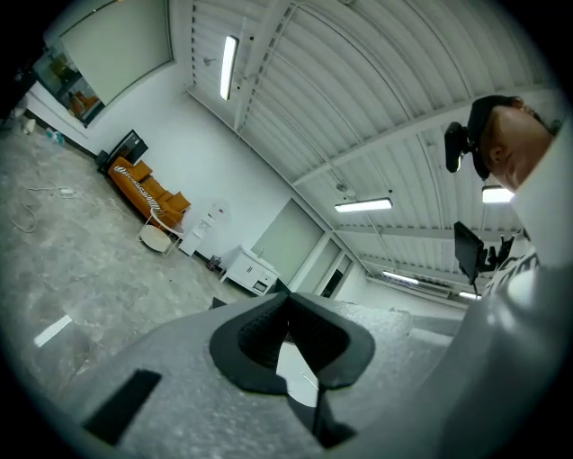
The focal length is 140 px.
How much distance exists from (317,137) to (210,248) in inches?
116.91

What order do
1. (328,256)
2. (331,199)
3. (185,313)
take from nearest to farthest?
(185,313) → (331,199) → (328,256)

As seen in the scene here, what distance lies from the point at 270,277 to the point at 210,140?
3390 mm

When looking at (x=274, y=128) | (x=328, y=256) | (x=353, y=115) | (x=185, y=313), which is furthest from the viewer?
(x=328, y=256)

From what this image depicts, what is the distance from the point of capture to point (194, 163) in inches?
96.94

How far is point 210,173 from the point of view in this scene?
8.633ft

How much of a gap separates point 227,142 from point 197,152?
725 mm

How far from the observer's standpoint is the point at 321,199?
11.011 feet

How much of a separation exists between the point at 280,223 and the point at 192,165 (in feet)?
8.139

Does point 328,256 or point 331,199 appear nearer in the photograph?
point 331,199

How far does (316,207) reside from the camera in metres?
3.649

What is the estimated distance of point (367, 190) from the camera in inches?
86.59

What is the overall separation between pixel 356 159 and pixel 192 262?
330.3 cm

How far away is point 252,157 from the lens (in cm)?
301.5

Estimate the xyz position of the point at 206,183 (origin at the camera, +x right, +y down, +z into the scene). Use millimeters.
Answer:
(-1733, -999, 2607)

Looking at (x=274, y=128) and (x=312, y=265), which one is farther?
(x=312, y=265)

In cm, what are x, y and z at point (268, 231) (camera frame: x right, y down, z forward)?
(-44.1, 5.5, 330.3)

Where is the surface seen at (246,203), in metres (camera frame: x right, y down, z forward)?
(-0.923, -0.584, 2.994)

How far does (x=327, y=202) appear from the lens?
131.41 inches

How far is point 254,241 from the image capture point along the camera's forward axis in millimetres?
3103

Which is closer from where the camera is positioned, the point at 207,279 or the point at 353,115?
the point at 353,115

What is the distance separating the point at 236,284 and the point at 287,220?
1.987 metres

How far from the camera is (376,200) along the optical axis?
6.071 ft
